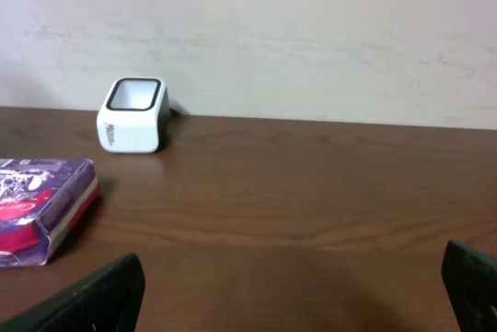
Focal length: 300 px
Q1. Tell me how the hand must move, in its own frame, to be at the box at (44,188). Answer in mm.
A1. 237 to the left, 70 down, 181 forward

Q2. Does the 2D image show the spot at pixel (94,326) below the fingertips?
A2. yes

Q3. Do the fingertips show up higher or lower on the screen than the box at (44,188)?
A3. lower

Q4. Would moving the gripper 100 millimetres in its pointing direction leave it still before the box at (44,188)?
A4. yes

